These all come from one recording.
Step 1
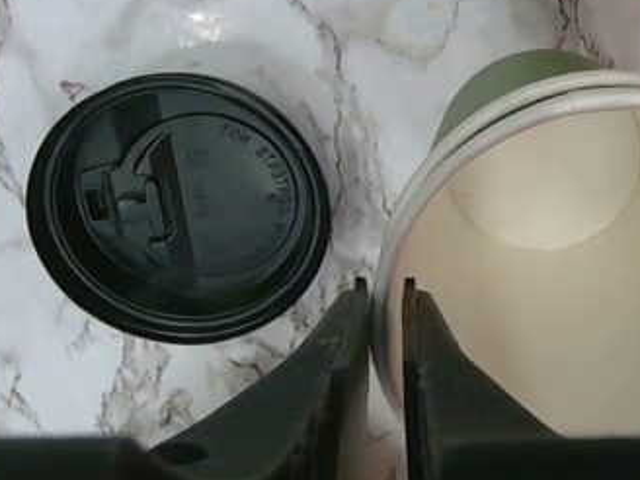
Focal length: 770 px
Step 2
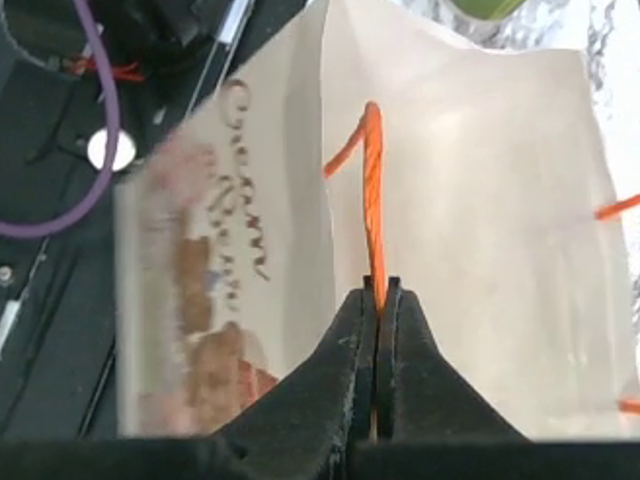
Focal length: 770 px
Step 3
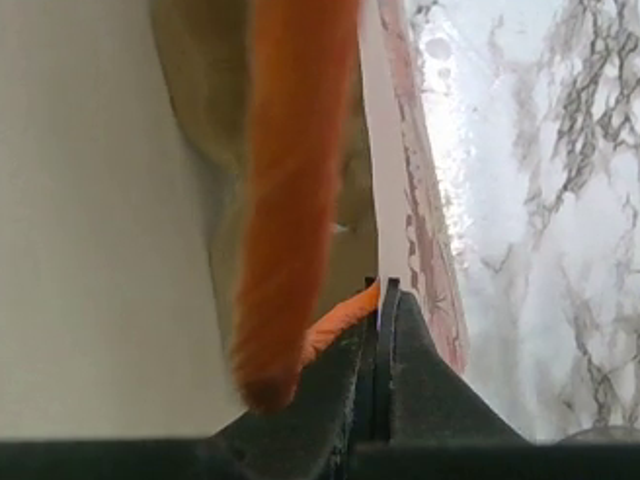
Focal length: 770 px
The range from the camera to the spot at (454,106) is 42.9cm.
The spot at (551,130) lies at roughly 42.4cm from the camera.
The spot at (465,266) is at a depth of 42.2cm.
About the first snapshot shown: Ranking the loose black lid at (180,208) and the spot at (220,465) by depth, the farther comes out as the loose black lid at (180,208).
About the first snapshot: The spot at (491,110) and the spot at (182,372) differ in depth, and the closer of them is the spot at (491,110).
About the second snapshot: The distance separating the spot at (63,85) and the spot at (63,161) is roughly 5.2cm.
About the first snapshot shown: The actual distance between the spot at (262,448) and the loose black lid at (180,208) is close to 18.9cm.
